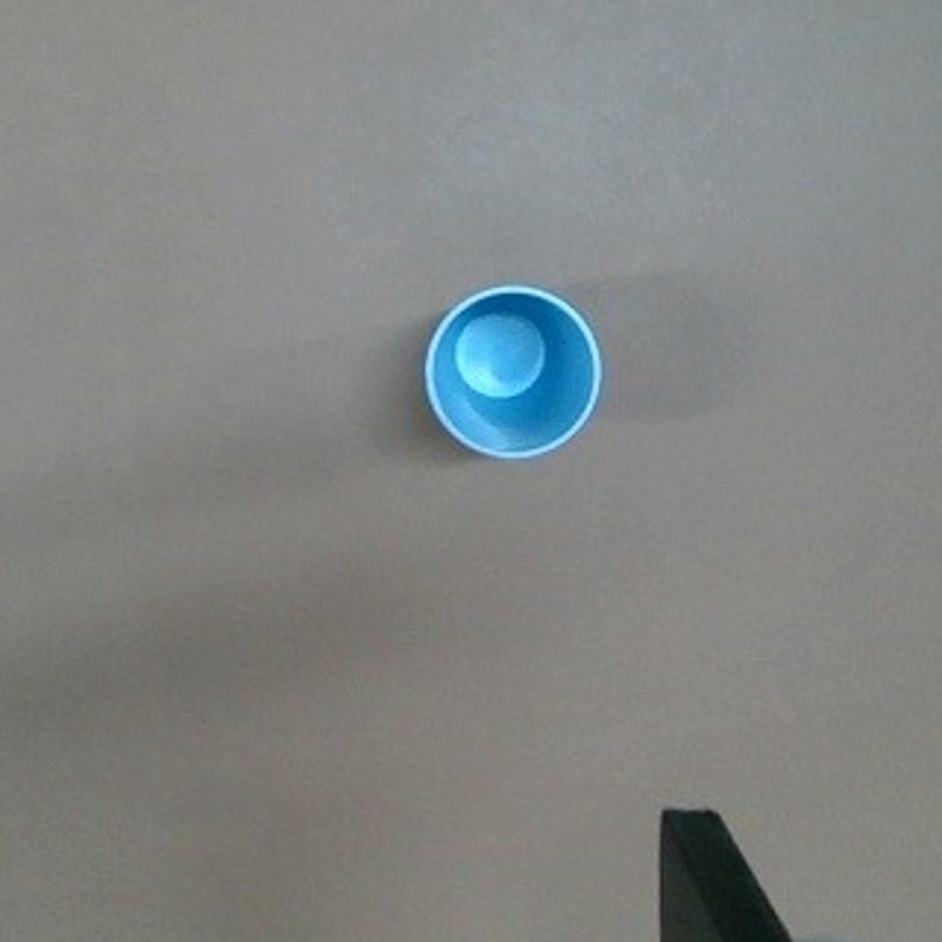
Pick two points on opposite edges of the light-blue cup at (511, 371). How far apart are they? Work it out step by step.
True size: about 9.3 cm
Edges: (426, 371), (600, 371)
Apparent size = 600 - 426 = 174 px
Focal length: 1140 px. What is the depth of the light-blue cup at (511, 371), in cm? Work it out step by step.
Distance = focal length * true size / apparent size = 1140 * 9.3 / 174 = 60.9 cm
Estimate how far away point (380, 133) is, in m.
0.61
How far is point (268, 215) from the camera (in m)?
0.62
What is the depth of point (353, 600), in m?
0.65
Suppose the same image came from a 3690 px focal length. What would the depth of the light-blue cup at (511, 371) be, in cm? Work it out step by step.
Distance = focal length * true size / apparent size = 3690 * 9.3 / 174 = 197.2 cm
